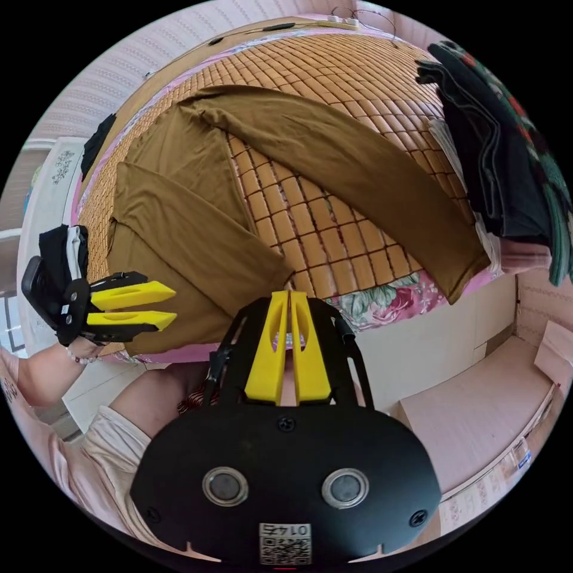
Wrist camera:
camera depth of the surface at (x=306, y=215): 16.8 cm
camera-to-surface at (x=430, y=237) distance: 13.9 cm
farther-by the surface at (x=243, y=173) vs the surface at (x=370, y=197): 2.6 cm
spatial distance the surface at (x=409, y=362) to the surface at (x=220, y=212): 86.8 cm
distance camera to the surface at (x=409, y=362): 59.9 cm
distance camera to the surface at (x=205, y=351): 25.2 cm
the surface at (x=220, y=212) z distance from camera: 18.6 cm
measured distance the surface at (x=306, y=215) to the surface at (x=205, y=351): 25.6 cm
